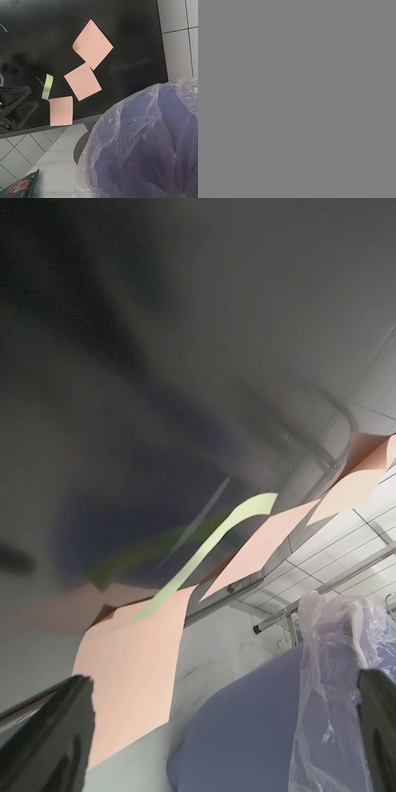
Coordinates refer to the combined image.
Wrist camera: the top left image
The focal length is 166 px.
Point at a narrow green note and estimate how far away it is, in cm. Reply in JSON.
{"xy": [48, 86], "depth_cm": 47.0}
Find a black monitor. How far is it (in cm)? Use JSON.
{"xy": [49, 23], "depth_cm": 38.5}
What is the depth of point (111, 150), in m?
0.305
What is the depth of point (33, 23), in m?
0.392
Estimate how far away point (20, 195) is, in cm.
57.1
